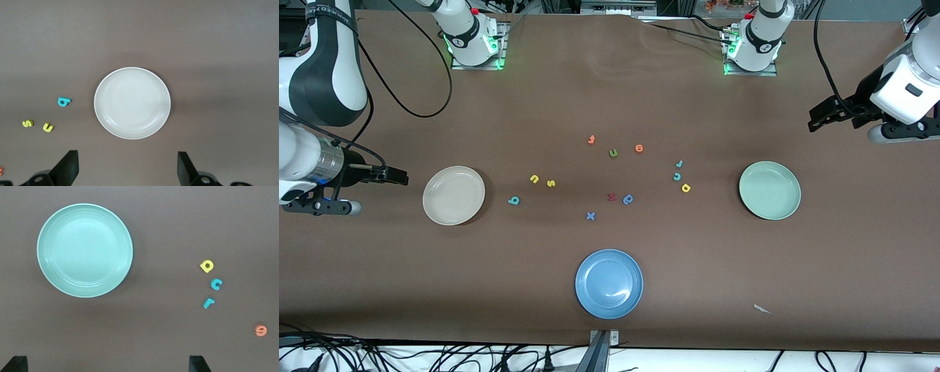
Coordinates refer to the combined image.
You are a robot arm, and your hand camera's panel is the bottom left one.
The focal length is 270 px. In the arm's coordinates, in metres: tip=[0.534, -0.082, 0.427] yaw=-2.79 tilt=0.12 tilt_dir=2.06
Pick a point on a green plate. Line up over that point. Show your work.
Green plate: pixel (84, 250)
Spot straight below the gripper: (118, 247)
Gap right in the picture ≈ -0.073 m
Gap up in the picture ≈ -0.006 m
Picture right, in the arm's axes = (cos(yaw), sin(yaw)) = (cos(-2.79), sin(-2.79)) = (-0.939, -0.344)
Picture up, in the arm's axes = (-sin(yaw), cos(yaw)) = (0.344, -0.939)
Move = gap right × picture right + gap up × picture up = -0.073 × (-0.939, -0.344) + (-0.006) × (0.344, -0.939) = (0.066, 0.031) m
Target = tip + move = (0.534, -0.082) + (0.066, 0.031) = (0.600, -0.051) m
Distance to move = √(0.066² + 0.031²) = 0.073 m
Lined up before moving (within 0.02 m)? 0.073 ≥ 0.02, so no
